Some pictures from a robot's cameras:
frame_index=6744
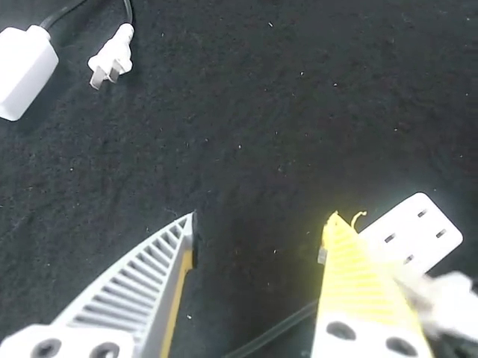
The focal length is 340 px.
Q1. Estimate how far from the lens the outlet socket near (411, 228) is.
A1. ~15.9 cm.

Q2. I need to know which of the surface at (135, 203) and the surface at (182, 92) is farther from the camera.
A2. The surface at (182, 92).

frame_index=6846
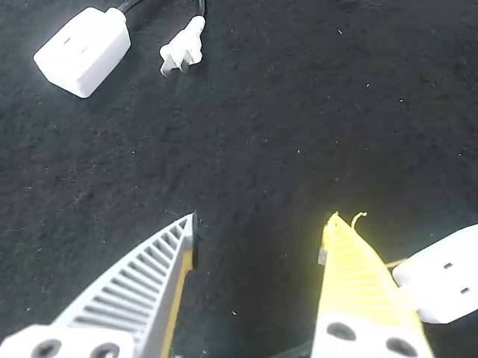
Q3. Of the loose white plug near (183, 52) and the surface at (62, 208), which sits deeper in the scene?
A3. The loose white plug near (183, 52).

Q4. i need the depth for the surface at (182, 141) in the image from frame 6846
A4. ~19.2 cm.

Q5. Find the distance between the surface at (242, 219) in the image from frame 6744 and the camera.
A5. ~17.8 cm.

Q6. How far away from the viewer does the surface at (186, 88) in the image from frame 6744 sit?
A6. ~21.2 cm.

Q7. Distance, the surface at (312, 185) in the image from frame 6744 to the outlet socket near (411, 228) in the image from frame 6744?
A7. ~5.3 cm.

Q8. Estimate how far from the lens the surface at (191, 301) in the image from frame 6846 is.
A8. ~15.8 cm.

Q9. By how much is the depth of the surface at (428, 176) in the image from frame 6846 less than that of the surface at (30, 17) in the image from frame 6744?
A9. 3.2 cm.

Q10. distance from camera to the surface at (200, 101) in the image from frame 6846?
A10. ~20.5 cm.

